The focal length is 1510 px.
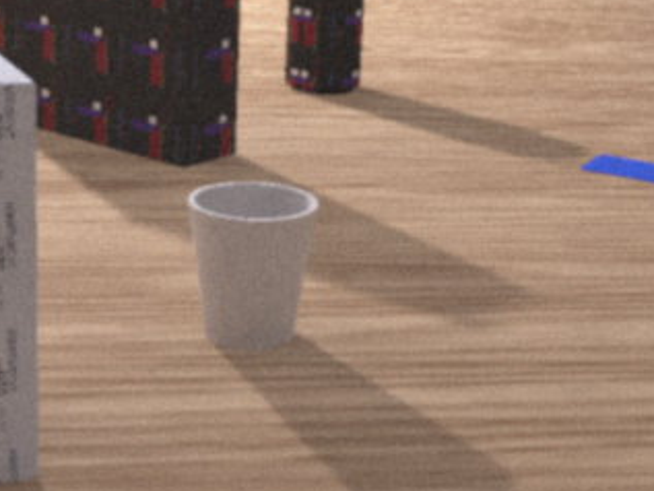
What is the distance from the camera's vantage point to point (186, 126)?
1113mm

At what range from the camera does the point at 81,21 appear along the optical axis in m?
1.15

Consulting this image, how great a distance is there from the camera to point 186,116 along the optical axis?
1.11 m

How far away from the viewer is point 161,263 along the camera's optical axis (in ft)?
3.03

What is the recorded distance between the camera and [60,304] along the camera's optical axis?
33.52 inches

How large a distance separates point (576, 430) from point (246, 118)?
0.61 m

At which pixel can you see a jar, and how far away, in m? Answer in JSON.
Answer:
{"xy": [324, 15], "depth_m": 1.345}

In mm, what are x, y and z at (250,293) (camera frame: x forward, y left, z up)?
(787, 40, -25)

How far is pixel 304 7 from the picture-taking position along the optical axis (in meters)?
1.35

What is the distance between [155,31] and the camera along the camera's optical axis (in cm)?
110.8

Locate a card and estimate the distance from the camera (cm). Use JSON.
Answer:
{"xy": [642, 170], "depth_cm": 118.1}

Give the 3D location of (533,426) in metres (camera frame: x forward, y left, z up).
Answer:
(0.730, -0.099, -0.087)

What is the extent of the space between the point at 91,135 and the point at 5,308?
0.56 meters

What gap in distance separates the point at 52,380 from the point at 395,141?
1.754 ft

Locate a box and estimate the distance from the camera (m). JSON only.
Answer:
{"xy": [122, 38], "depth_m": 1.129}

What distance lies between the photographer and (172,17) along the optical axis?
1094 millimetres

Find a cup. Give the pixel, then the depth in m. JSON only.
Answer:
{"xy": [250, 260], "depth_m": 0.778}
